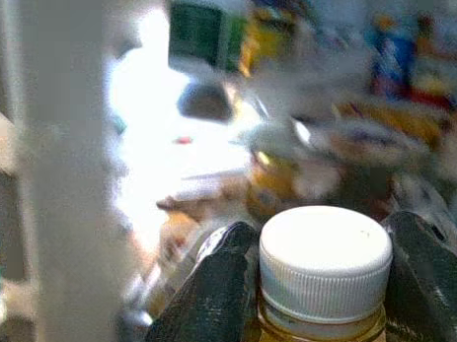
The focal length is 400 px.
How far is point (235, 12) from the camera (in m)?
0.414
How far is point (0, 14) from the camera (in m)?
0.278
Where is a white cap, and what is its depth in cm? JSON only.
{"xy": [325, 254], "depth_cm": 7.5}
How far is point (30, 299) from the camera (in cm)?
36.2
